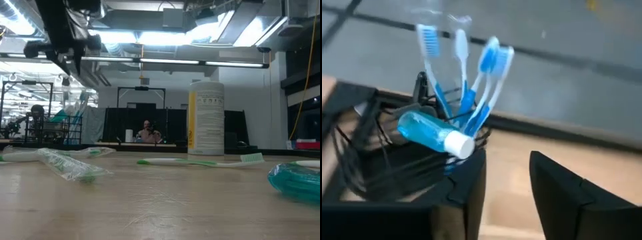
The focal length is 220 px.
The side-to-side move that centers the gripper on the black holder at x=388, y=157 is 0.147 m left.
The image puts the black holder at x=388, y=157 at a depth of 0.298 m.
